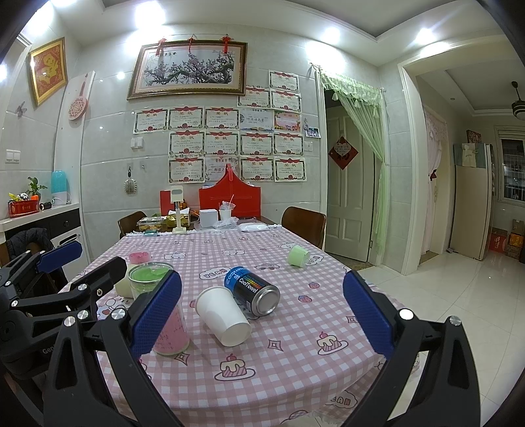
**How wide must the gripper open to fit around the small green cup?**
roughly 64 mm

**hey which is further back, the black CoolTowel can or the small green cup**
the small green cup

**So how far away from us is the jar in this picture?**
roughly 228 mm

